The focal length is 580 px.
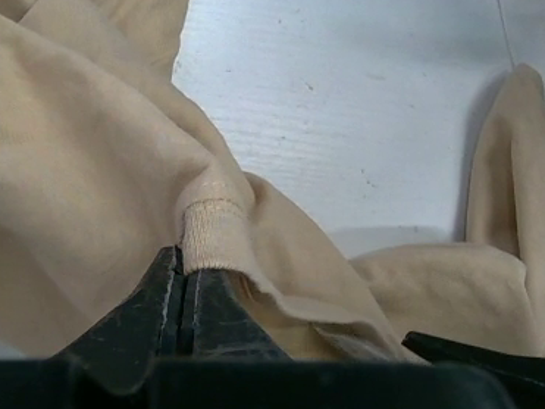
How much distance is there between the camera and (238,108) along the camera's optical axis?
26.7 cm

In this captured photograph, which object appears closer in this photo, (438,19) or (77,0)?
(77,0)

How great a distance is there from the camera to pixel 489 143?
303 millimetres

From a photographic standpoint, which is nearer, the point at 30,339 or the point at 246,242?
the point at 246,242

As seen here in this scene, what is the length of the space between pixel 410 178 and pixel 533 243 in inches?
2.51

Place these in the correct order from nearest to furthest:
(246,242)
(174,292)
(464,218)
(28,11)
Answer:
(174,292)
(246,242)
(28,11)
(464,218)

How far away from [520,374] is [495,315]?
0.238 feet

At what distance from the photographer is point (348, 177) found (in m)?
0.29

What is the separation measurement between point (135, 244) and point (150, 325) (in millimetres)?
85

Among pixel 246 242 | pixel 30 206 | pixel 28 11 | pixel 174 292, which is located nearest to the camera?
pixel 174 292

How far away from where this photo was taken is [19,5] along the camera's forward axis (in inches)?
8.36

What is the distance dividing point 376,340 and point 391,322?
0.110 ft

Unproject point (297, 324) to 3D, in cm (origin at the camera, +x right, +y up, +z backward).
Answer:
(0.9, -4.6, -22.5)

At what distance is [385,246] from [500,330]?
63mm

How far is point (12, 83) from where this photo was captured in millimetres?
178

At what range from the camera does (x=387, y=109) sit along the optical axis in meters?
0.30

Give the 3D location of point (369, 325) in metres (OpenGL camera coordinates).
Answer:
(0.036, -0.045, -0.220)

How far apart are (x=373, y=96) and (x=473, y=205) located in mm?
75

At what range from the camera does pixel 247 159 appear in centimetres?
26.7

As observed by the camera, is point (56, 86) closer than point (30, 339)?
Yes

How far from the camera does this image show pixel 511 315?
0.856ft

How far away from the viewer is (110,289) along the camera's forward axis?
0.18 m

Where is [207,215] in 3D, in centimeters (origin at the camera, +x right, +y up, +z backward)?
(-1.5, -0.3, -13.5)
